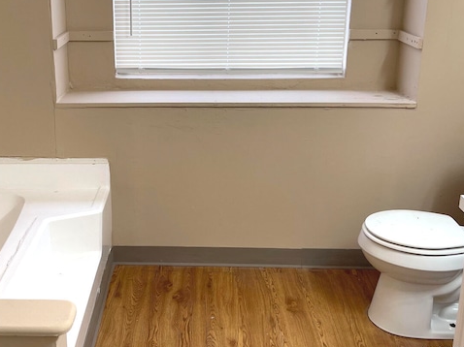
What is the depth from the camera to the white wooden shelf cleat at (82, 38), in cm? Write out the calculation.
Opposite edges: (52, 42), (112, 33)
Real size parallel to the image plane ≈ 29.0 cm
Size in the image = √((112 − 52)² + (42 − 33)²) = 61 px
Focal length ≈ 590 px
Depth = focal length × real size / size in the image = 590 × 29.0 / 61 = 280.5 cm
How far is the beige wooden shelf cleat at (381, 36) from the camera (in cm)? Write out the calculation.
Opposite edges: (349, 31), (423, 41)
Real size parallel to the image plane ≈ 35.1 cm
Size in the image = √((423 − 349)² + (41 − 31)²) = 75 px
Depth = focal length × real size / size in the image = 590 × 35.1 / 75 = 276.1 cm
